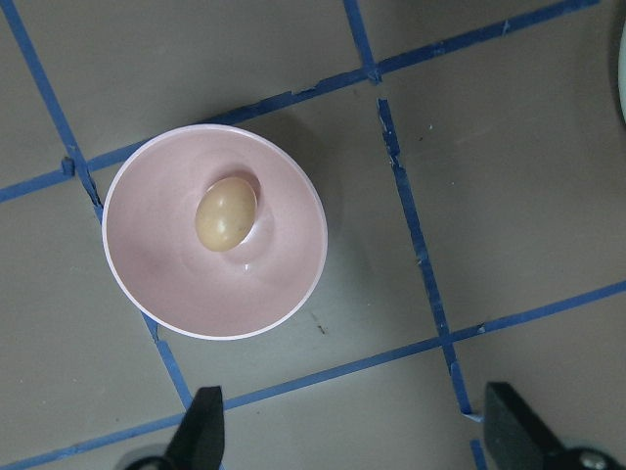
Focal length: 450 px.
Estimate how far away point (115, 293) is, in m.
0.381
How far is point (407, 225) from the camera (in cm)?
37.1
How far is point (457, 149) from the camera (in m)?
0.356
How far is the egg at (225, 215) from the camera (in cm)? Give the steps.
Actual size ≈ 5.7 cm
Edge pixels: (208, 249), (243, 180)
Size in the image = √((243 − 208)² + (249 − 180)²) = 77 px
Distance = focal length × actual size ÷ size in the image = 450 × 5.7 ÷ 77 = 33.3 cm
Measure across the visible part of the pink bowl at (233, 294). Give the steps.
Actual size ≈ 14.7 cm
Edge pixels: (134, 152), (293, 312)
Size in the image = √((293 − 134)² + (312 − 152)²) = 226 px
